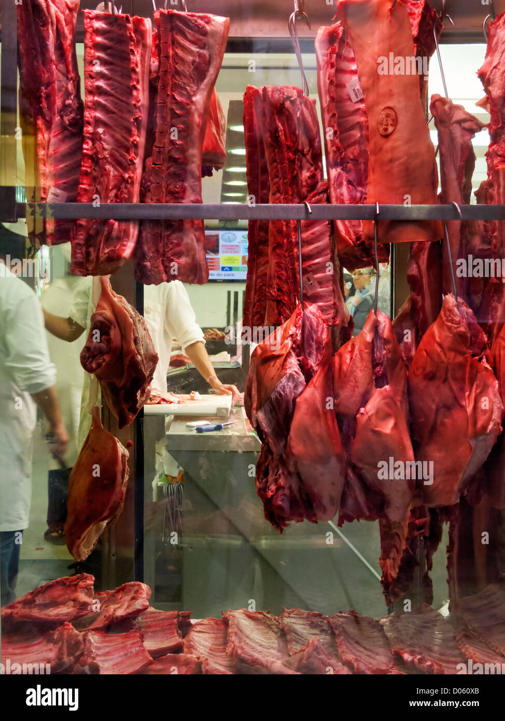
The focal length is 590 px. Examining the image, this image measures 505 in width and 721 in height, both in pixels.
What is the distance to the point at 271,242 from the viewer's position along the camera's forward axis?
7.70ft

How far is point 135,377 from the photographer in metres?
2.40

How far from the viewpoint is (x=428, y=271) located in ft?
7.76

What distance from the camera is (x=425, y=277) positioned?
2359 mm

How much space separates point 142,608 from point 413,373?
141cm

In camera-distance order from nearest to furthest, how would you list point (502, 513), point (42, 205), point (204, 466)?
point (42, 205) → point (502, 513) → point (204, 466)

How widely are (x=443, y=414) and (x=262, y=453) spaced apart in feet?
2.14

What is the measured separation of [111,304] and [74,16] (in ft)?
3.47

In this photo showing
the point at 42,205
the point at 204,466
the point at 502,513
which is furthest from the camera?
the point at 204,466

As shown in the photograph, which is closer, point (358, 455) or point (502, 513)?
point (358, 455)

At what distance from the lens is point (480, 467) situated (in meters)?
2.14

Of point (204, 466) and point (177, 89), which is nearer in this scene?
point (177, 89)

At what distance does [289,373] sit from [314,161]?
831mm

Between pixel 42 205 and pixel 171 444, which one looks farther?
pixel 171 444

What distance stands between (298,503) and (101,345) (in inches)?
38.1

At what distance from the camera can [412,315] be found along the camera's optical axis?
7.97ft

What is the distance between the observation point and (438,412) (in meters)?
2.08

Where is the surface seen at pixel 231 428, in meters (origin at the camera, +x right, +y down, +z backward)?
(-0.10, 0.33, -2.93)

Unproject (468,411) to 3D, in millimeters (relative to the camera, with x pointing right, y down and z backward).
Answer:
(743, 176, -2039)

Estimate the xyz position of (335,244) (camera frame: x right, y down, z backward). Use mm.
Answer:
(320, -448, -2291)

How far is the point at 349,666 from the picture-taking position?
208 cm

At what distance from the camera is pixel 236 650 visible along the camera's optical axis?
2129 millimetres

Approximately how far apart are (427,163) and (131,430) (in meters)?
1.84
